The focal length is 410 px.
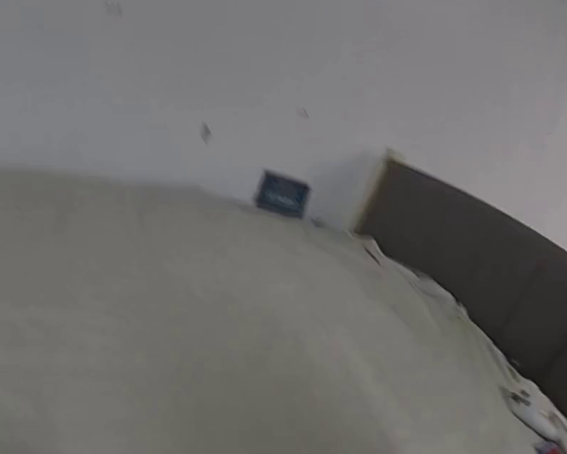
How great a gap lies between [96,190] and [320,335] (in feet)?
1.854

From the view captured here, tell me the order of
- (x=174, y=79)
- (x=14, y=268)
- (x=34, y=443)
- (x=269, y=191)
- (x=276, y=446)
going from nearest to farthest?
(x=34, y=443)
(x=276, y=446)
(x=14, y=268)
(x=174, y=79)
(x=269, y=191)

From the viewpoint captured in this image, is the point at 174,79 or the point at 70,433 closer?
the point at 70,433

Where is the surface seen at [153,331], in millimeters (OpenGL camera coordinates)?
(-137, -109, -405)

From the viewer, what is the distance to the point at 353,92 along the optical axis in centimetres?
135.7

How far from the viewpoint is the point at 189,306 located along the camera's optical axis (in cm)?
48.9

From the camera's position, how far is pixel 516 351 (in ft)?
2.714

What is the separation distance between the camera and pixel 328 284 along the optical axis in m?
0.787

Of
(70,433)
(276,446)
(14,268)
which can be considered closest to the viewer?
(70,433)

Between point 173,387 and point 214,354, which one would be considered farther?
point 214,354

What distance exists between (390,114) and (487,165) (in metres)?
0.639

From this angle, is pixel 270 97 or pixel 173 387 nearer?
pixel 173 387

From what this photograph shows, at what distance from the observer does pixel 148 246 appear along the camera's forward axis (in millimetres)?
612

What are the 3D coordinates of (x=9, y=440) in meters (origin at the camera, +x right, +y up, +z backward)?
(-0.183, -0.140, -0.202)

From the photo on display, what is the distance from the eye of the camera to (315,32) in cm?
122.3

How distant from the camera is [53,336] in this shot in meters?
0.324

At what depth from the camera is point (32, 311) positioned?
0.345 meters

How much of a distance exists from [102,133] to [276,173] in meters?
0.551

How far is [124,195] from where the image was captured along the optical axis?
854mm

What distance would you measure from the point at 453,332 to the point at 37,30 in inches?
47.88

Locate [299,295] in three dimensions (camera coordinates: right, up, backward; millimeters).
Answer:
(28, -111, -672)

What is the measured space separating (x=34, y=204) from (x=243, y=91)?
29.26 inches

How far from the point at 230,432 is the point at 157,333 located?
5.60 inches
